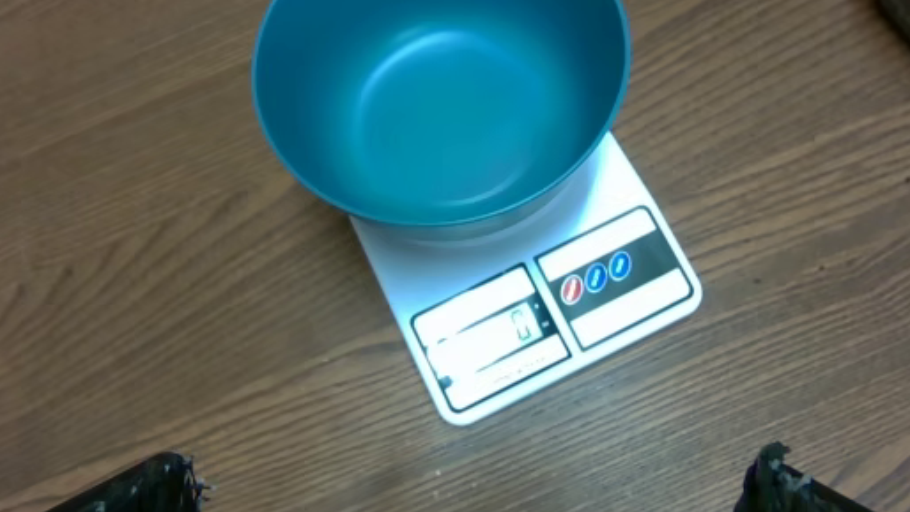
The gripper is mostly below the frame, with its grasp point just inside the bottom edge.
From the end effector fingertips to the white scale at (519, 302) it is 20.8 centimeters.
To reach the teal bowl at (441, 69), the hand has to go left.
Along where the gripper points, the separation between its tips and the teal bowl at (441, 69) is 26.7 centimeters.
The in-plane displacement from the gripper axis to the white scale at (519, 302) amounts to 2.3 centimeters to the right and 6.8 centimeters down.
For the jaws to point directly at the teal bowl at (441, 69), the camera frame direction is up.
